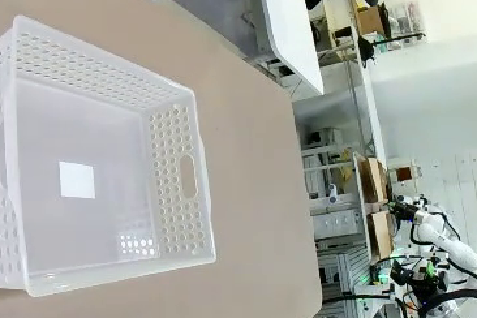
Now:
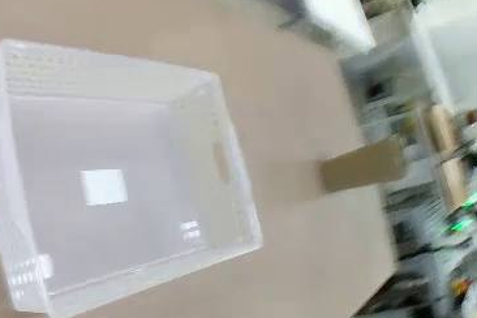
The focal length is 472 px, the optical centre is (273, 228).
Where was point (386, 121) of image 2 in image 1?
[319, 170]
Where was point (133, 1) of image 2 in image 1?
[124, 10]
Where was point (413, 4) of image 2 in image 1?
[362, 59]
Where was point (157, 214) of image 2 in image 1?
[121, 216]
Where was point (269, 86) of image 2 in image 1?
[230, 114]
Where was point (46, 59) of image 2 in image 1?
[52, 44]
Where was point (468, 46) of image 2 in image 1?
[409, 105]
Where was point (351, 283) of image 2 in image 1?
[284, 313]
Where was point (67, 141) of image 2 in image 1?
[50, 130]
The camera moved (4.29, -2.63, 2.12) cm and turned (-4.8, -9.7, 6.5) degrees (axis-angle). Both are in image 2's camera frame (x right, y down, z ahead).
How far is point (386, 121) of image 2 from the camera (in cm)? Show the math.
In image 1: (319, 170)
Lens distortion: small
With the camera's turn undone = (319, 170) rotated by (4.8, 9.7, -6.5) degrees = (393, 117)
Parallax in x = 393 - 386 = 7 px, too small to triangulate
Depth: about 445.3 cm
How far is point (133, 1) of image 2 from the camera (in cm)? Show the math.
In image 1: (124, 10)
Lens distortion: too large to triangulate
Depth: about 53.6 cm
